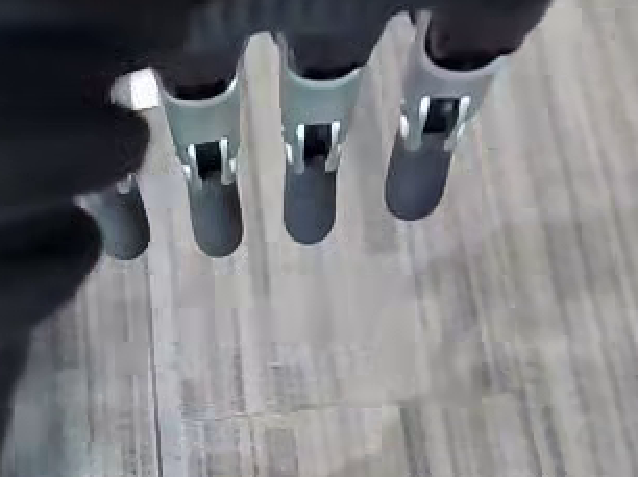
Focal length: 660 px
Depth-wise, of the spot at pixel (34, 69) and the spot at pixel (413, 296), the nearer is the spot at pixel (34, 69).
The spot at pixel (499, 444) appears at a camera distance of 643 mm.
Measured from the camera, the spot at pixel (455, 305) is 686 mm away.
